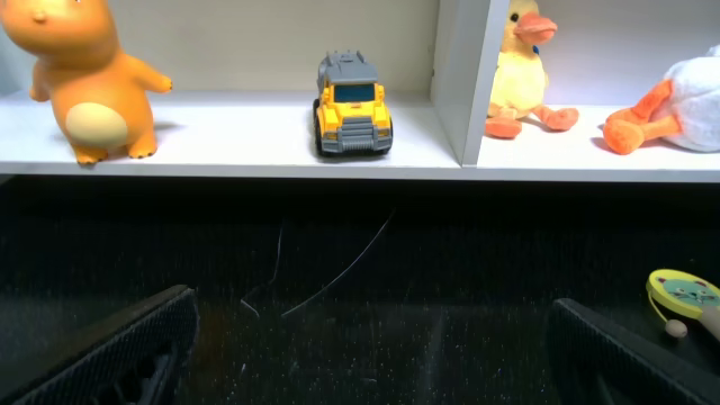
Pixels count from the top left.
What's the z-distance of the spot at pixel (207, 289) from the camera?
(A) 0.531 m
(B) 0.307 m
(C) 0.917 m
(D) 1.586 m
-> (B) 0.307 m
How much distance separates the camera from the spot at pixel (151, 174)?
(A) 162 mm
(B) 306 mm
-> (B) 306 mm
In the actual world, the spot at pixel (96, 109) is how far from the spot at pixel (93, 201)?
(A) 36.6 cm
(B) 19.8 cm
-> (B) 19.8 cm
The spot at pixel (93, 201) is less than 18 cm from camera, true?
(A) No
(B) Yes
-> (A) No
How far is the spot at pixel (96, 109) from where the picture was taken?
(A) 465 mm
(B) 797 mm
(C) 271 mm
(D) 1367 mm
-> (C) 271 mm
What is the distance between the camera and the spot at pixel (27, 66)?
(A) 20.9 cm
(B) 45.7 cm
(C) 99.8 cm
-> (B) 45.7 cm
